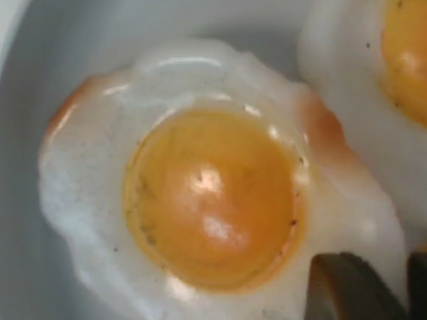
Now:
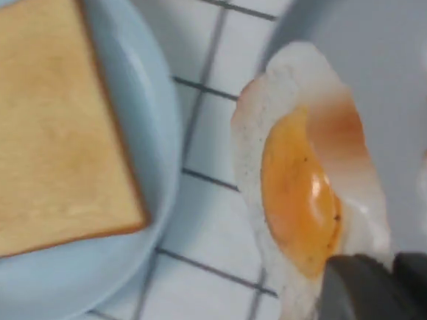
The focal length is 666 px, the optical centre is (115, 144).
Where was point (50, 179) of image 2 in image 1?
out of view
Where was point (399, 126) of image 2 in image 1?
hidden
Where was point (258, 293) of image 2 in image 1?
out of view
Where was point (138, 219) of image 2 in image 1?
out of view
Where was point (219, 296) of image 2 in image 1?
out of view
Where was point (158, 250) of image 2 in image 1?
out of view
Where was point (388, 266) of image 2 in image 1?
on the gripper
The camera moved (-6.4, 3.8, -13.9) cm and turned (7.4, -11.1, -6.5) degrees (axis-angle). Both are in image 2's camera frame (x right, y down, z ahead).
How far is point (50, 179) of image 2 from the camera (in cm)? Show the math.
Same point in image 1: out of view, so can't triangulate
Depth ≈ 29.0 cm
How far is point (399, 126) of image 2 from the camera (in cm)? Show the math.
Same point in image 1: hidden, so can't triangulate
Depth ≈ 28.4 cm
